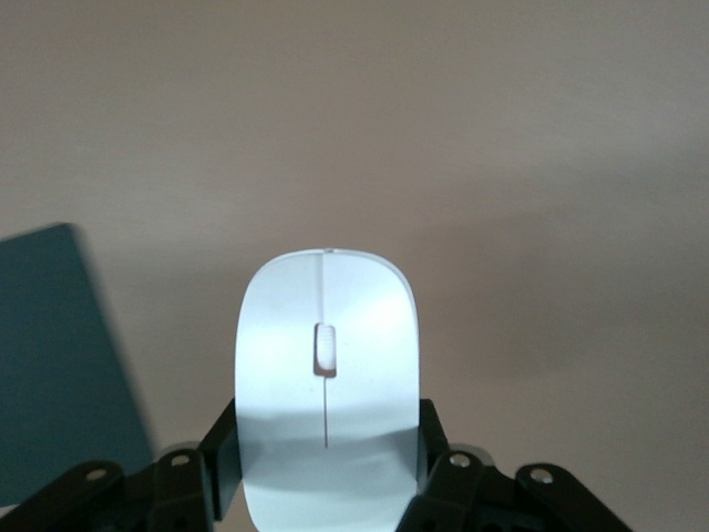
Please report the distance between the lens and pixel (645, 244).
28.5 cm.
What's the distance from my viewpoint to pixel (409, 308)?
12.4 cm.
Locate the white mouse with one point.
(328, 366)
